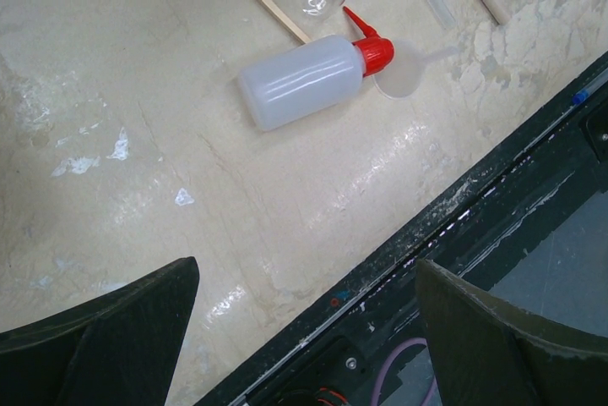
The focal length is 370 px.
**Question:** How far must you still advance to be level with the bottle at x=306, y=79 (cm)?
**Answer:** The bottle at x=306, y=79: 21.1 cm.

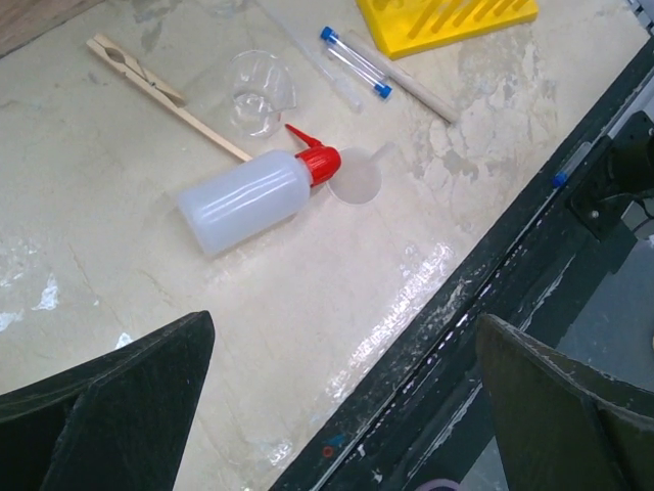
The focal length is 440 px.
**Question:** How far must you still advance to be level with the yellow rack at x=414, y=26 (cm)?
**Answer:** The yellow rack at x=414, y=26: 41.6 cm.

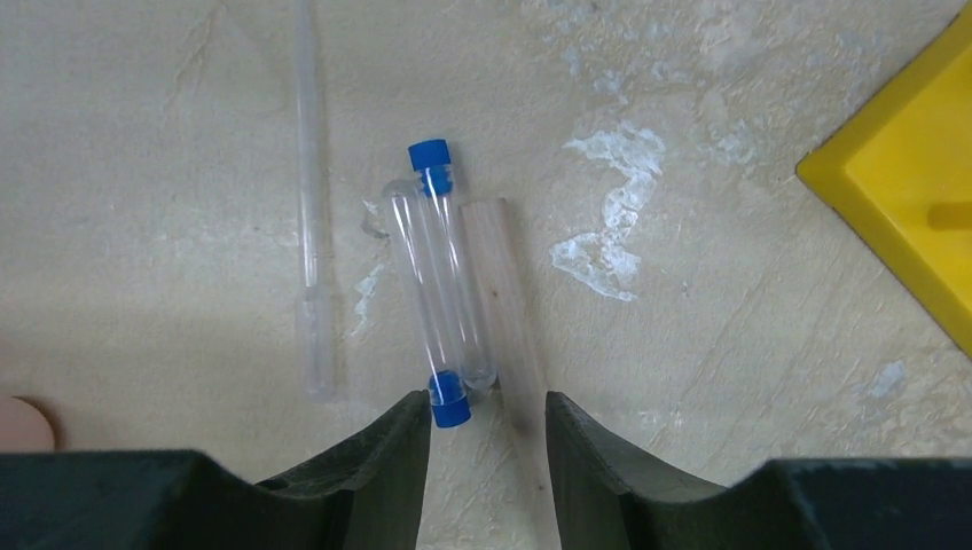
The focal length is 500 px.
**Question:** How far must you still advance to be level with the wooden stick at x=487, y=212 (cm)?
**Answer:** The wooden stick at x=487, y=212: 5.8 cm.

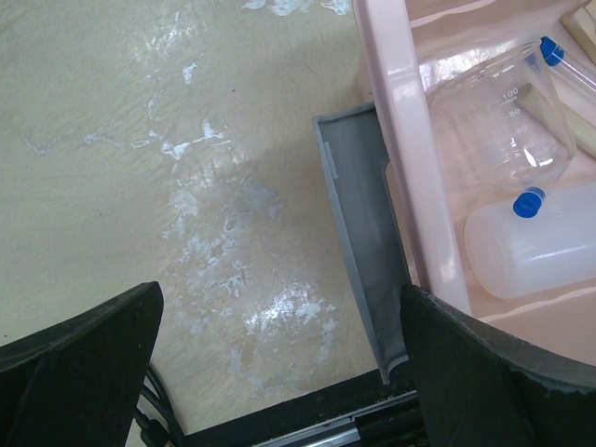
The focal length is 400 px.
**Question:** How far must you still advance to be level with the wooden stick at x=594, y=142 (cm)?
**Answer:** The wooden stick at x=594, y=142: 13.4 cm.

